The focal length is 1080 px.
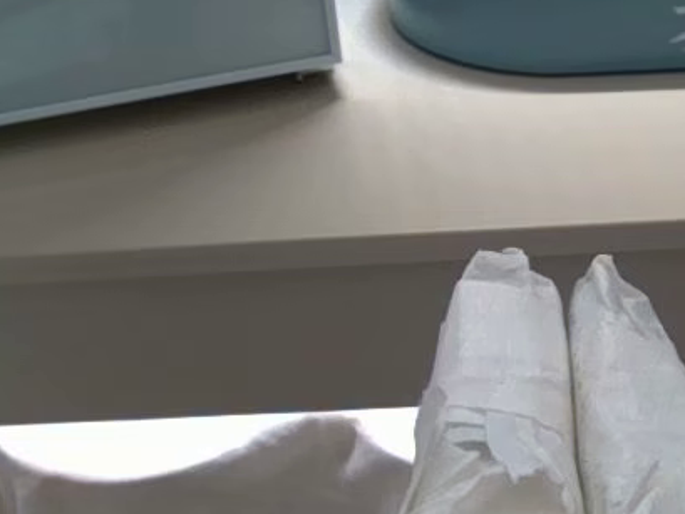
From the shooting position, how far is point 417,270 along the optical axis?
45.1 centimetres

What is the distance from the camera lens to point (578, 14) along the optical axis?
521 millimetres

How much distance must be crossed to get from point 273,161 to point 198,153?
0.122 ft

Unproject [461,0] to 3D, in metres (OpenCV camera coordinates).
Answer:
(0.059, -0.122, 0.539)

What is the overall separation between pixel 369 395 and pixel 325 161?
107 millimetres

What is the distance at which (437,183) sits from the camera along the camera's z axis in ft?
1.540

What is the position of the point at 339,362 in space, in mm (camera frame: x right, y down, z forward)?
(-1, 48, 486)

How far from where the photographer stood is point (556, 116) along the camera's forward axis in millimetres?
507

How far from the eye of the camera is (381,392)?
1.628 feet

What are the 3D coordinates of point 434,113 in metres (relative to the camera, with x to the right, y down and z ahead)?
(0.045, -0.066, 0.520)

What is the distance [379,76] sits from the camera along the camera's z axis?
557mm

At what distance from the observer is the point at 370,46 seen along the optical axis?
1.910 ft

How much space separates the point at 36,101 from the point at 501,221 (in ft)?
0.793

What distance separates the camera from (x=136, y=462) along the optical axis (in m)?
0.717

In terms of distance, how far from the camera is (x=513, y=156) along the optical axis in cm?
48.2
